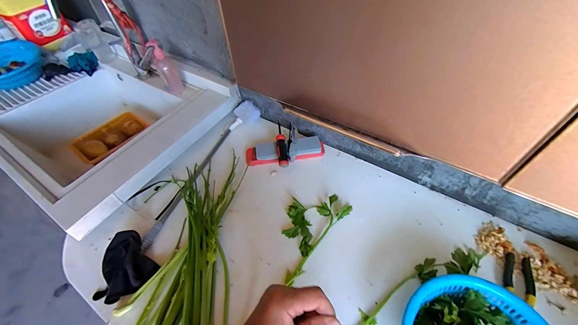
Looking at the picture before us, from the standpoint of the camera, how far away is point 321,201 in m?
0.714

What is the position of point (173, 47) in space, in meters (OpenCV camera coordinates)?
(-0.437, -0.437, 0.975)

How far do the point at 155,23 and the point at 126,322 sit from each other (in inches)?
35.87

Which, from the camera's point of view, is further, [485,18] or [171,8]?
[171,8]

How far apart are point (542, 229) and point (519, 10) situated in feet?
1.708

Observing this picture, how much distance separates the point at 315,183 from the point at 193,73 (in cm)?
61.2

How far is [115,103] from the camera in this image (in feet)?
4.018

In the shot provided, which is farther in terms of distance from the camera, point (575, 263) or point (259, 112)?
point (259, 112)

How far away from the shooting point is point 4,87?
103.1 centimetres

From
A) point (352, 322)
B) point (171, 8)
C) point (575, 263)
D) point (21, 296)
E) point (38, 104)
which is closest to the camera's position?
point (352, 322)

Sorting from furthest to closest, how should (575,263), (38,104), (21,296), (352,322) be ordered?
(21,296) > (38,104) > (575,263) > (352,322)

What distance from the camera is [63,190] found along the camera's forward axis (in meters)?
0.684

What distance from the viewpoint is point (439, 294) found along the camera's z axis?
508 mm

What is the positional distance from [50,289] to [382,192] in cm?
179.5

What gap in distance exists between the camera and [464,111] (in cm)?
73.9

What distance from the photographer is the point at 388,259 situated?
1.984ft

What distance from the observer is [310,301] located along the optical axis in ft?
0.928

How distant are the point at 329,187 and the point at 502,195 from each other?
40.9cm

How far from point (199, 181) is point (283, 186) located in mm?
250

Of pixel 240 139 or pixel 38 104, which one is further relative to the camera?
pixel 38 104

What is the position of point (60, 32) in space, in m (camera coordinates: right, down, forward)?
(-1.028, -0.588, 1.161)

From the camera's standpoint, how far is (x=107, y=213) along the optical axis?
0.675 m

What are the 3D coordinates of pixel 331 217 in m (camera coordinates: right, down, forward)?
(0.110, 0.142, 0.667)
